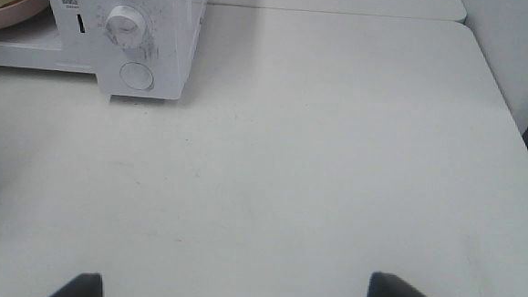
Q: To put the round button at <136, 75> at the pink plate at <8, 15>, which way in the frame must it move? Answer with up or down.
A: up
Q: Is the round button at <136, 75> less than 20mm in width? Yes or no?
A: no
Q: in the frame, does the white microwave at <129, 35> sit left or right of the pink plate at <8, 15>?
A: right
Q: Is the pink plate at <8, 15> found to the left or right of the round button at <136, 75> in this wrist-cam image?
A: left
